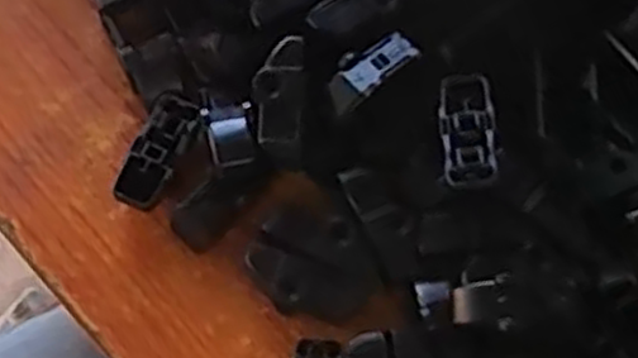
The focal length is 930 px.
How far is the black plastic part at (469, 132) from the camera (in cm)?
33.4
